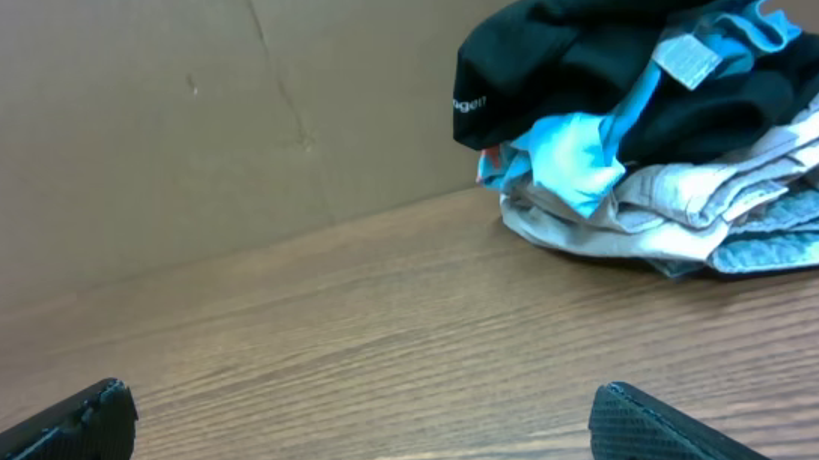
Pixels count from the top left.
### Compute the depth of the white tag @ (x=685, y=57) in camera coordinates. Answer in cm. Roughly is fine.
approximately 35 cm

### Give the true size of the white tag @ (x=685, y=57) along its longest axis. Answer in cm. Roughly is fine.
approximately 4 cm

